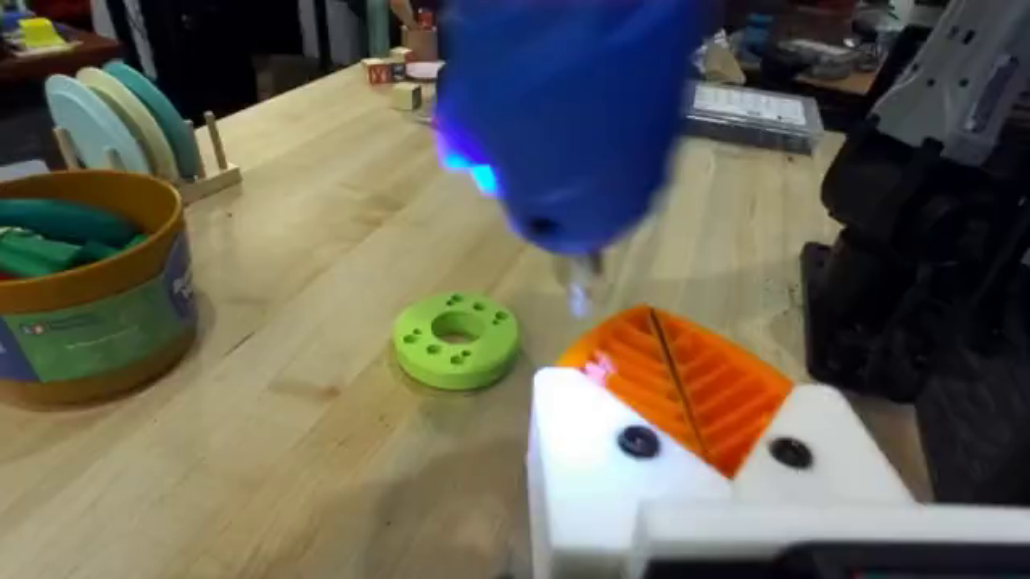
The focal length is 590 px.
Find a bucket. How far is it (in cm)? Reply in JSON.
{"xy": [98, 320], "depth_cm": 32.7}
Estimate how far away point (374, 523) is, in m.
0.308
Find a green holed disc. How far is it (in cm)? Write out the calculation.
Position in the image: (456, 330)
Endpoints: (395, 341), (519, 341)
Apparent size = 519 - 395 = 124 px
Real size: about 8.4 cm
Depth = focal length * real size / apparent size = 590 * 8.4 / 124 = 40.0 cm
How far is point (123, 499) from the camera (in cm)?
31.0
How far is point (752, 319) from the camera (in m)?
0.479
